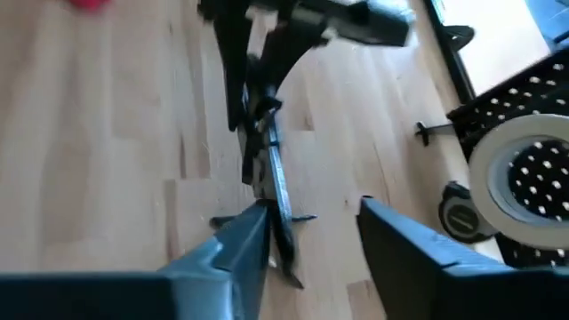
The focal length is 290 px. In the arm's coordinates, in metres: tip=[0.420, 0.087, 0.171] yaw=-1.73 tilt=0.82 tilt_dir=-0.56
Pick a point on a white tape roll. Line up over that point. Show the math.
White tape roll: at (534, 230)
Spot straight below the gripper: (224, 249)
Gap right in the image ≈ 0.249 m
Gap up in the image ≈ 0.015 m
Image right, in the arm's axes = (cos(yaw), sin(yaw)) = (cos(-1.73), sin(-1.73)) = (-0.159, -0.987)
Image up, in the arm's axes = (-sin(yaw), cos(yaw)) = (0.987, -0.159)
Move = gap right × image right + gap up × image up = 0.249 × (-0.159, -0.987) + 0.015 × (0.987, -0.159) = (-0.025, -0.248) m
Target = tip + move = (0.420, 0.087) + (-0.025, -0.248) = (0.395, -0.161) m
Distance to move = √((-0.025)² + (-0.248)²) = 0.249 m
Lined up already (within 0.02 m)? 0.249 ≥ 0.02, so no
